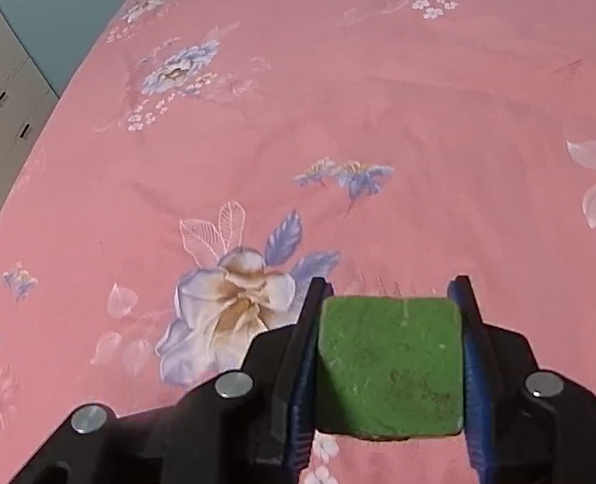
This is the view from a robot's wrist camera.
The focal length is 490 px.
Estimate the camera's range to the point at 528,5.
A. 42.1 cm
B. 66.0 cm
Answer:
B.
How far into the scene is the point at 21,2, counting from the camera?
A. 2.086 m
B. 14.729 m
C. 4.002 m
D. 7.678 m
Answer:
A.
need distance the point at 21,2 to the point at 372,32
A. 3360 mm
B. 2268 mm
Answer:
B.
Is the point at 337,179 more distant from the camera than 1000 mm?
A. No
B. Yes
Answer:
A.
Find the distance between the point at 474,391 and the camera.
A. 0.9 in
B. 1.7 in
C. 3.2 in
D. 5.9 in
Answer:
C.
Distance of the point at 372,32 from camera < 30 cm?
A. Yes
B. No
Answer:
B.
